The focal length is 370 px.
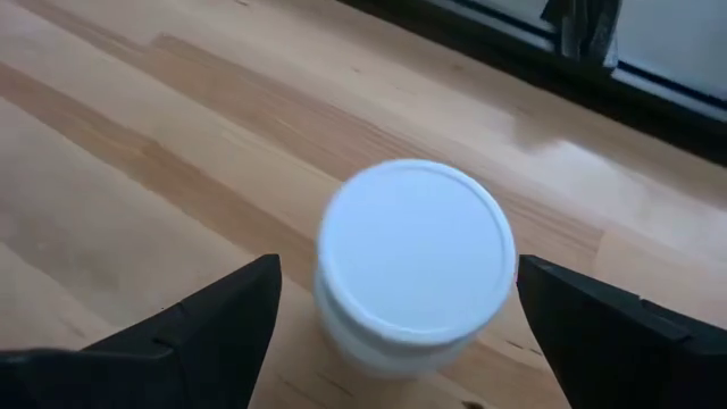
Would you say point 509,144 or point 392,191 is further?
point 509,144

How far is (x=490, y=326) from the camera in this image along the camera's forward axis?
0.421 ft

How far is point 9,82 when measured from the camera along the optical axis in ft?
0.560

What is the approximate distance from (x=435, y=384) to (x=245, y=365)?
0.213 feet

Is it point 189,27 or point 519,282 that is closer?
point 519,282

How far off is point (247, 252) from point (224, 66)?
101 millimetres

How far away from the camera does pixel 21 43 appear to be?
18.3 centimetres

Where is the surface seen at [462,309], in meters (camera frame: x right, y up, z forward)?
(0.016, -0.018, 0.064)

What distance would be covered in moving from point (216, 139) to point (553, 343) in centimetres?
14.7

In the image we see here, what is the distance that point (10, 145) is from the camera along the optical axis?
0.155 m

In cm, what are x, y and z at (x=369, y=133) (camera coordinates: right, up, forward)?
(0.0, 3.3, 16.6)

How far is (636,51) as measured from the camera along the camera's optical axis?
198 millimetres

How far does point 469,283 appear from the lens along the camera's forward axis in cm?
6.6

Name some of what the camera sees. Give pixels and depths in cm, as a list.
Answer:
- upright pill bottle (414,264): 6.8 cm

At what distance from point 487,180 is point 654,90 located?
8.6 centimetres

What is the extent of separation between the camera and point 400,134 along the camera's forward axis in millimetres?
167

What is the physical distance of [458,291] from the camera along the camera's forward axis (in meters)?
0.066
